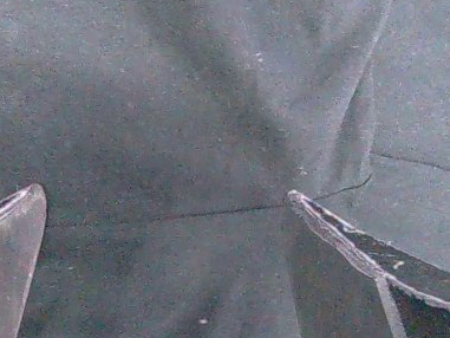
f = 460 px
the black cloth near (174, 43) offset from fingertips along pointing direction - 4.8 centimetres.
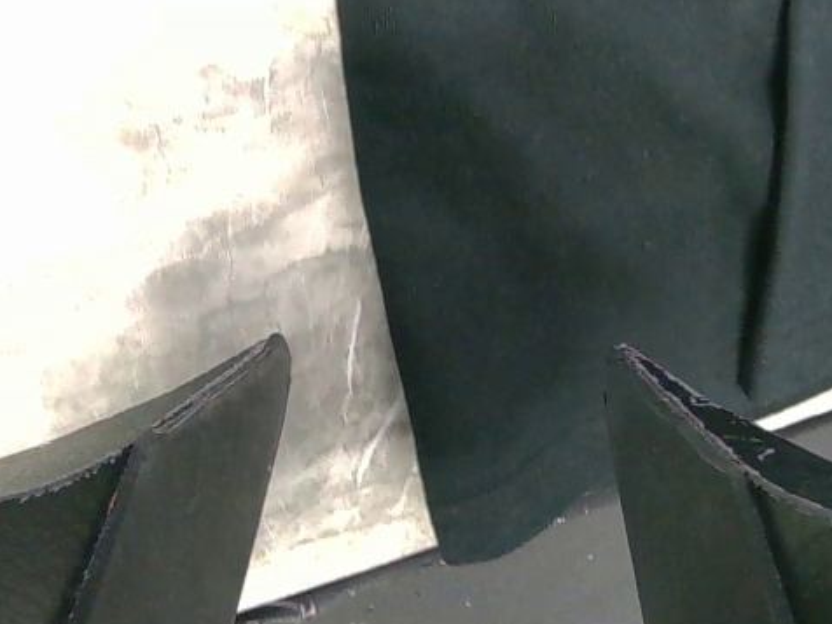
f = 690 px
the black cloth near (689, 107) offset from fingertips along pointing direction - 7.2 centimetres.
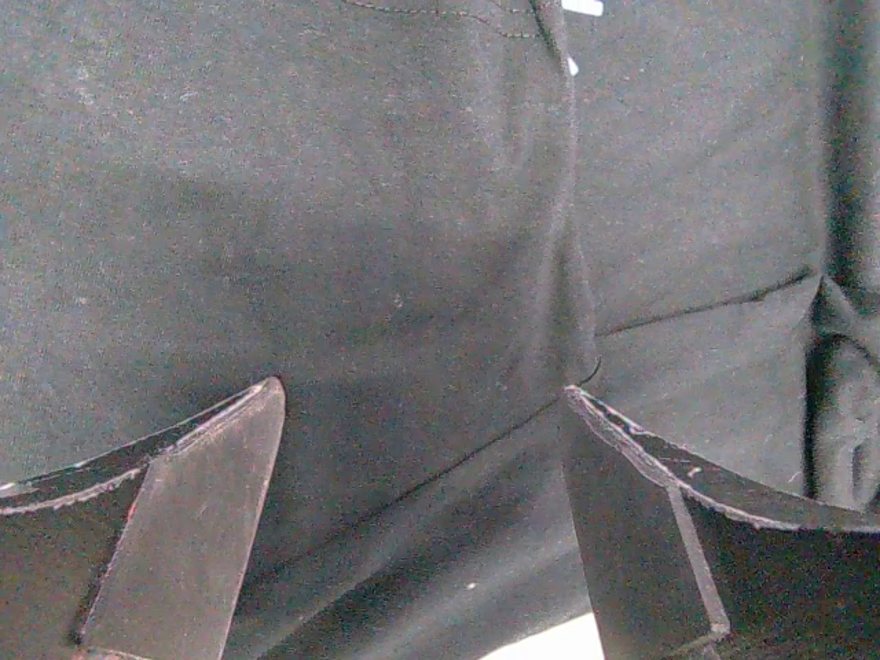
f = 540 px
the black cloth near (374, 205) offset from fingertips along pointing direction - 4.3 centimetres.
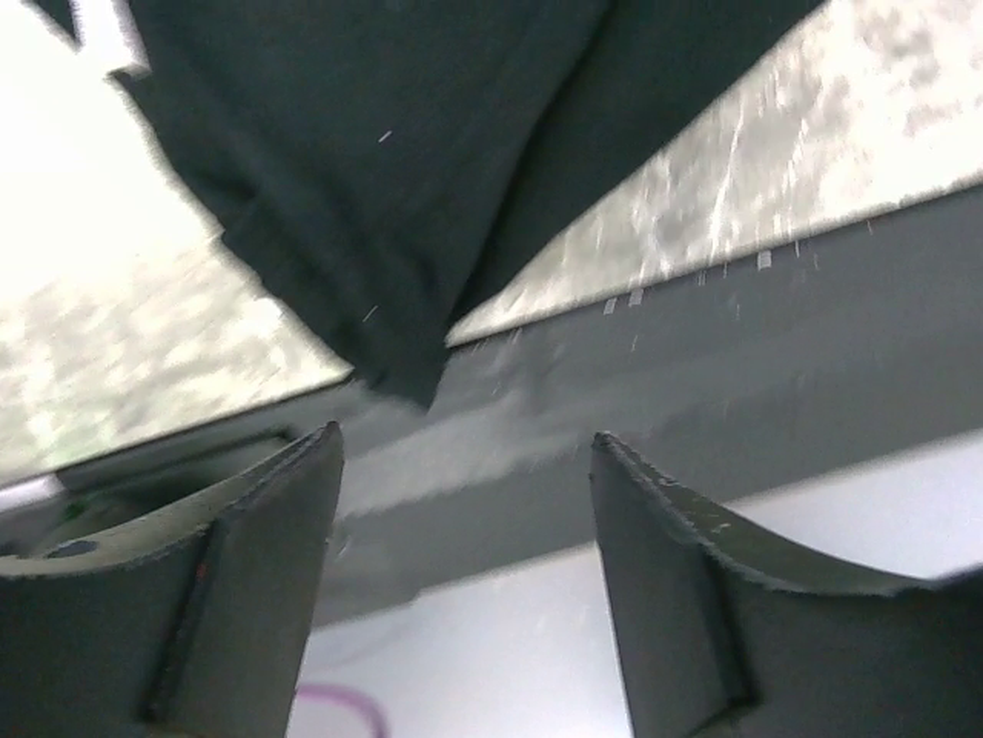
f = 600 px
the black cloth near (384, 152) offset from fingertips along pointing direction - 11.9 centimetres.
